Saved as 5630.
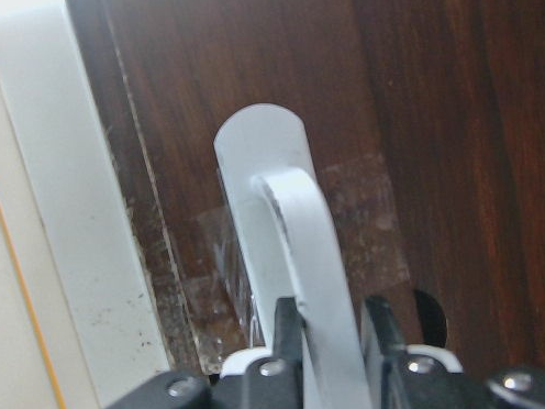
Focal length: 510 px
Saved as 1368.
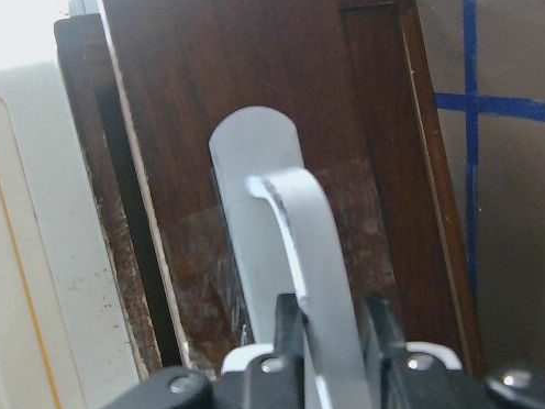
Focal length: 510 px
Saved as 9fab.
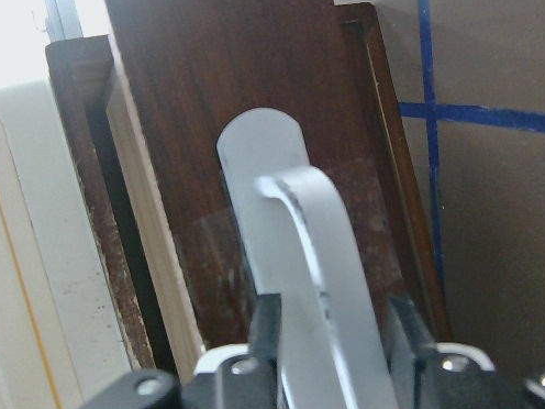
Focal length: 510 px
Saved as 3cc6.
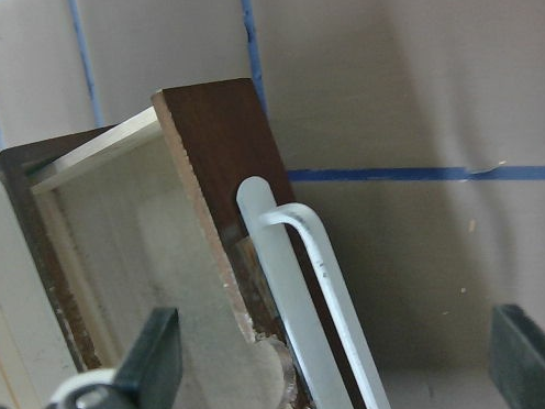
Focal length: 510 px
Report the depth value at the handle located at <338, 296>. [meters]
Around 0.273 m.
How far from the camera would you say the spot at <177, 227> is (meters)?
Roughly 0.372 m from the viewpoint.
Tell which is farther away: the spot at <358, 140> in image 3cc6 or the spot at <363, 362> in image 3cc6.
The spot at <358, 140> in image 3cc6 is the more distant one.
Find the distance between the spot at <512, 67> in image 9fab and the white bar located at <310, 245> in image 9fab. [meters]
Looks like 0.175 m.
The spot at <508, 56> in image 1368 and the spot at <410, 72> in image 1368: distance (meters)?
Roughly 0.064 m.
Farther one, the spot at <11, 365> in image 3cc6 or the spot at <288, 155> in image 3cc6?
the spot at <288, 155> in image 3cc6
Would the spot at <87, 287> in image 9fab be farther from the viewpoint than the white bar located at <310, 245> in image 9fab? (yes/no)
Yes.
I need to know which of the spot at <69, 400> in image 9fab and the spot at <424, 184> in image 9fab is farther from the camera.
My answer is the spot at <424, 184> in image 9fab.
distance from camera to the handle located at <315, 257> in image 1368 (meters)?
Roughly 0.136 m.
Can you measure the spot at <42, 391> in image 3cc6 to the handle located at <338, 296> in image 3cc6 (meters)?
Estimated: 0.191 m.
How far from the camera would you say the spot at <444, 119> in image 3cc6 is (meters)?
Roughly 0.358 m from the viewpoint.
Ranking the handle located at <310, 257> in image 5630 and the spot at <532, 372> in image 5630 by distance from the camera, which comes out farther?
The handle located at <310, 257> in image 5630 is further away.
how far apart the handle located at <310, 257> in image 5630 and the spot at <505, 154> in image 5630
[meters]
Just about 0.120 m.
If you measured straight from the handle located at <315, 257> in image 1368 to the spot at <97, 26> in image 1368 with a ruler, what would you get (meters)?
0.180 m or so.
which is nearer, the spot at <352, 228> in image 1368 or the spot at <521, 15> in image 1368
Pretty sure it's the spot at <352, 228> in image 1368.
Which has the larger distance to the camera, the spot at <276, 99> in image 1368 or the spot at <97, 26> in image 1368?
The spot at <97, 26> in image 1368 is farther.
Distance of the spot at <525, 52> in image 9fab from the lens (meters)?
0.239 m from the camera.
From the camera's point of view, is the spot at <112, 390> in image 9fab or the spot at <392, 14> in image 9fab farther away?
The spot at <392, 14> in image 9fab, I'd say.
